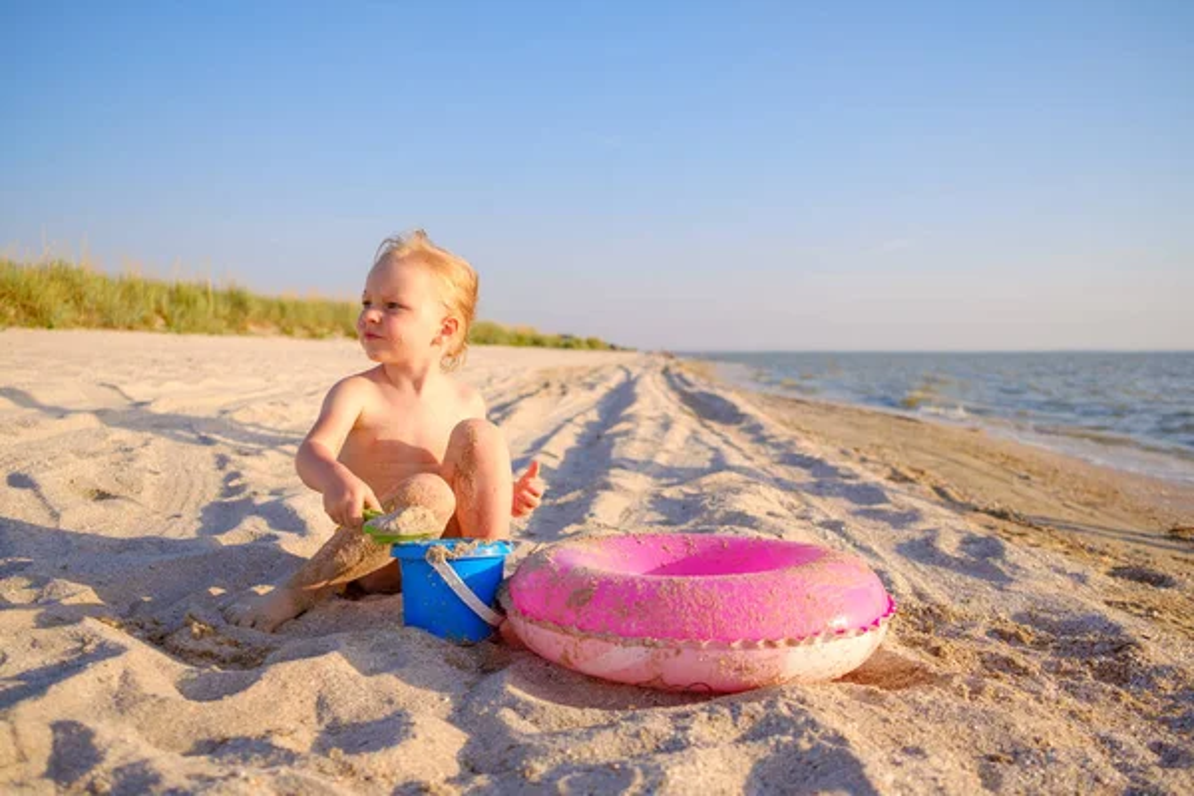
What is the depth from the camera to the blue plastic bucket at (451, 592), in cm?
236.3
